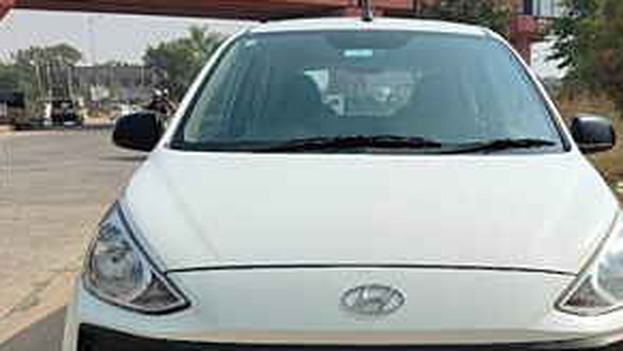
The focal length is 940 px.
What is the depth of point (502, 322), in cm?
228.1
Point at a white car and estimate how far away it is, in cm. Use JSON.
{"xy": [367, 292], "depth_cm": 231.1}
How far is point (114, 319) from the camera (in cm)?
237.1
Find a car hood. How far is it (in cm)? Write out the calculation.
Pixel: (371, 210)
Edge pixels: (127, 206), (615, 210)
Size in pixels = √((615 − 127)² + (210 − 206)²) = 488 px
True size ≈ 136.8 cm
Depth = focal length × true size / size in pixels = 940 × 136.8 / 488 = 263.5 cm
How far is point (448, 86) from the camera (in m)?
3.584
